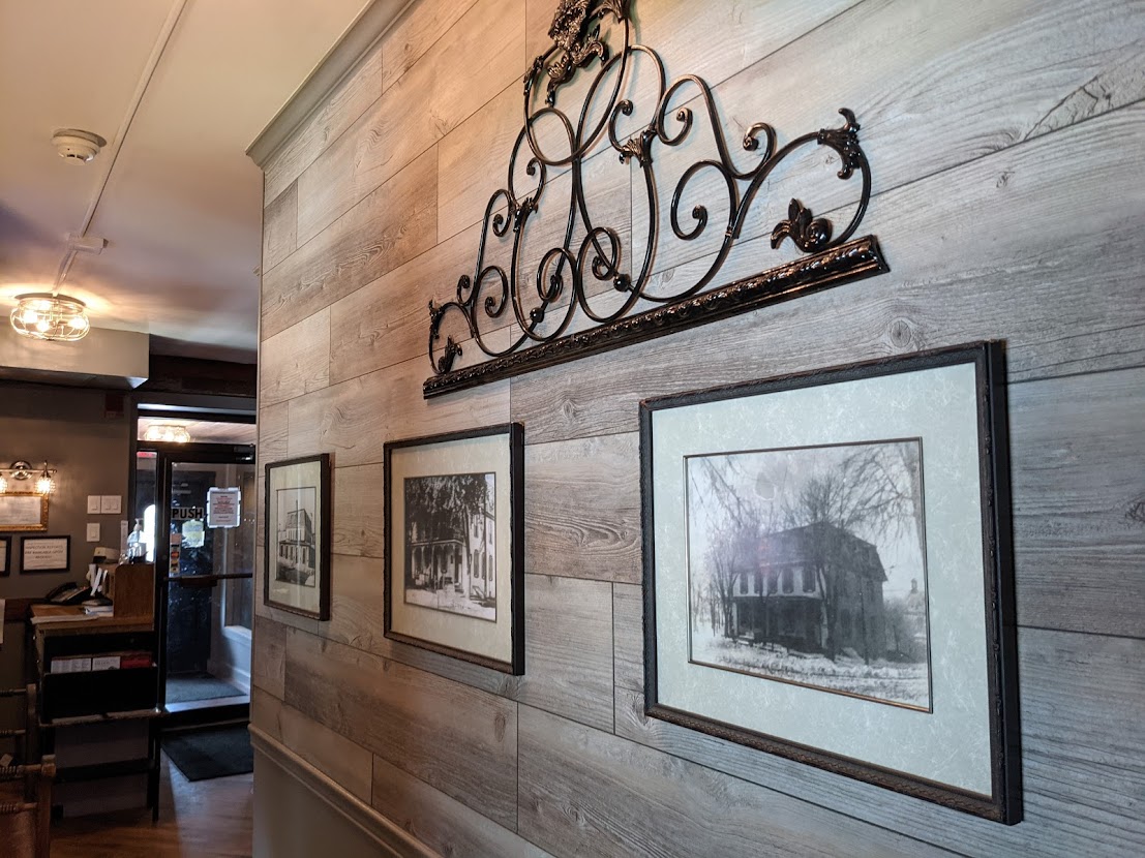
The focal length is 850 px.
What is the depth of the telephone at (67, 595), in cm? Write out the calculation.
Edges: (44, 598), (90, 592)
Actual size parallel to the image plane ≈ 29.5 cm
Size in the image = √((90 - 44)² + (598 - 592)²) = 46 px
Depth = focal length × actual size / size in the image = 850 × 29.5 / 46 = 545.1 cm
